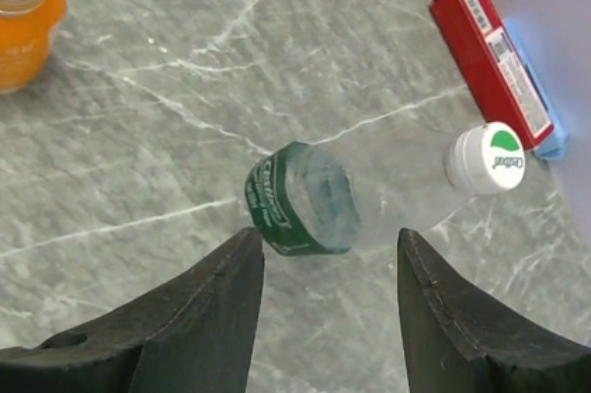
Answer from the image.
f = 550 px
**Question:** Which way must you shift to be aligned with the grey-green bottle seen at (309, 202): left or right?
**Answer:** left

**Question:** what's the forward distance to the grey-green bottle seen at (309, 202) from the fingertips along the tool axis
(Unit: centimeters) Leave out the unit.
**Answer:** 12.6

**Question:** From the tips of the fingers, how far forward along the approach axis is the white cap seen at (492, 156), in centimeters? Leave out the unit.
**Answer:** 8.3

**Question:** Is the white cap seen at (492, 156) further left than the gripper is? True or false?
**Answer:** False.

